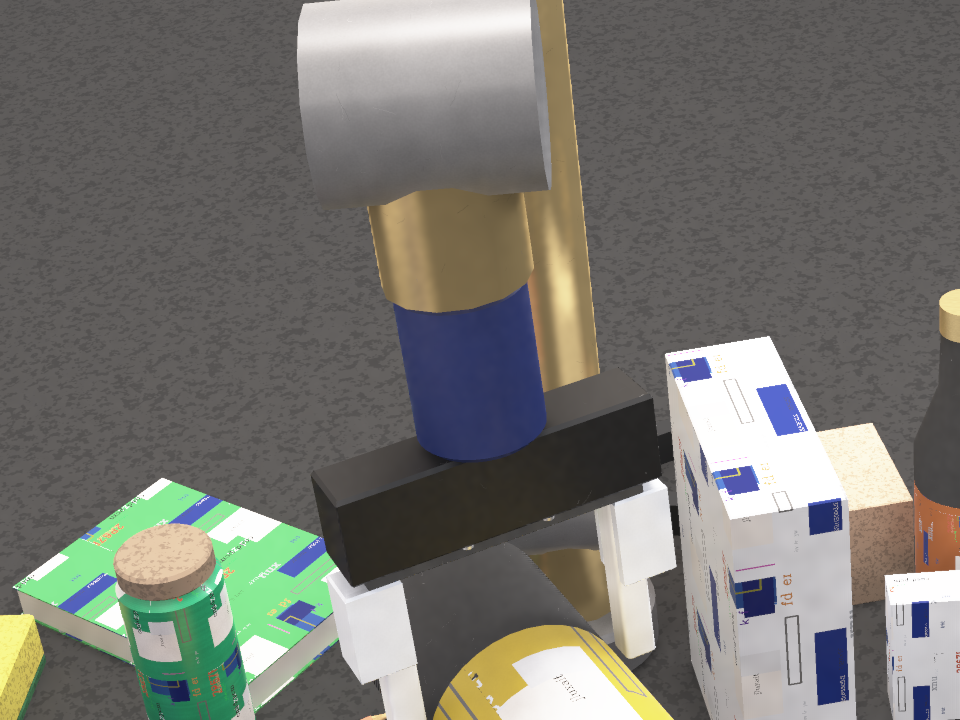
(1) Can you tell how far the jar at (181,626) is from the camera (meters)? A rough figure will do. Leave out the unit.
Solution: 1.2
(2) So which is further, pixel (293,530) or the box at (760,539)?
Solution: pixel (293,530)
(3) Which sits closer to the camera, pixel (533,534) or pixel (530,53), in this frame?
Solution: pixel (530,53)
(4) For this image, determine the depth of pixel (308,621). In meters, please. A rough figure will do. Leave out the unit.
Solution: 1.3
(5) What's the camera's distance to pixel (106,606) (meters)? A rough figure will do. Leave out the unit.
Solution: 1.4
